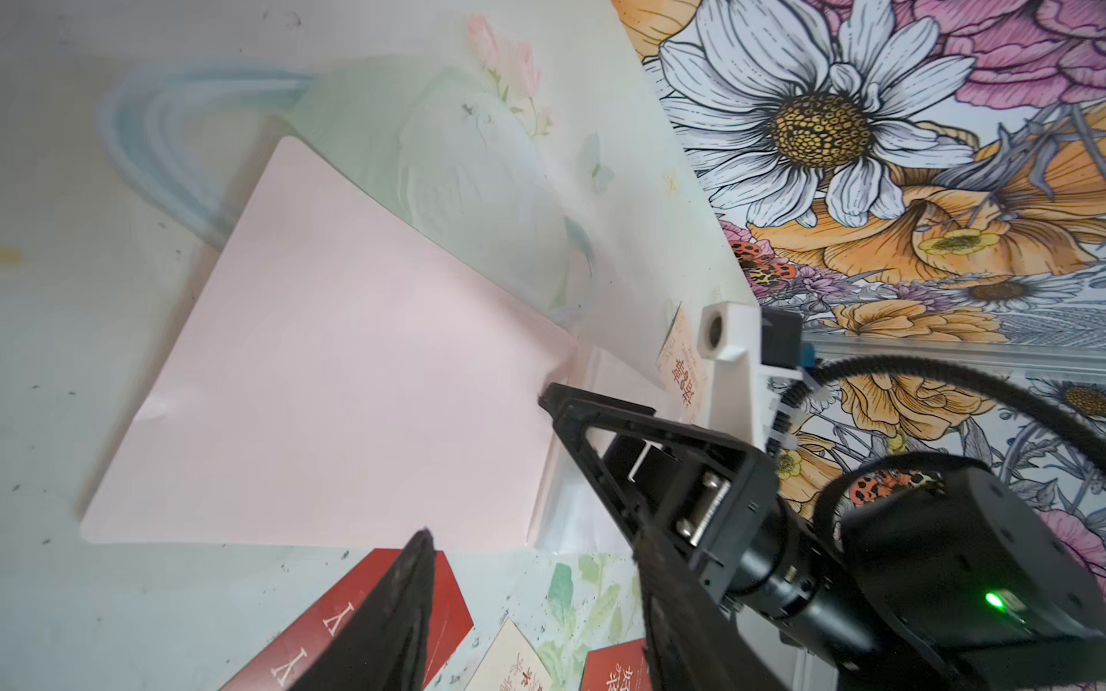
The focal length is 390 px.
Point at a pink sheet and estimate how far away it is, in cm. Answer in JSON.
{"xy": [340, 418], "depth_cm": 17.5}
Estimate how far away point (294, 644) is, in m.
0.167
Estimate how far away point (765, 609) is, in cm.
20.4
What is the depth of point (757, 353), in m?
0.217
